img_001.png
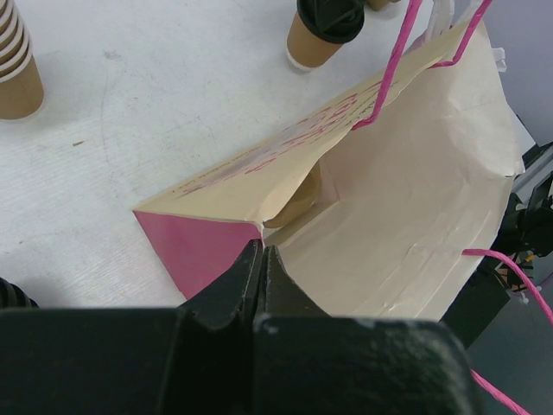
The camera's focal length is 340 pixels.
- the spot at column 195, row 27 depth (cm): 48.7
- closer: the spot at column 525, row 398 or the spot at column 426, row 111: spot at column 426, row 111
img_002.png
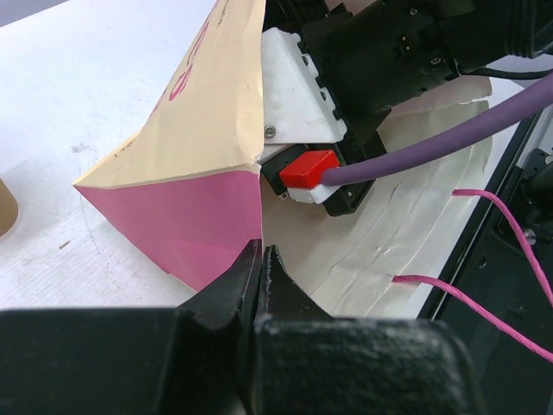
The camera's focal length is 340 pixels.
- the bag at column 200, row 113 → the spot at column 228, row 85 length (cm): 1.8
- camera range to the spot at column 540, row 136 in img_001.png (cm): 69.7
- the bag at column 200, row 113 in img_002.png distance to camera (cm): 13.2
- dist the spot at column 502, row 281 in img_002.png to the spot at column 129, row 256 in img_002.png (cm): 44.7
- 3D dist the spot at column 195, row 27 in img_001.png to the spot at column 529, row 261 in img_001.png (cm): 64.5
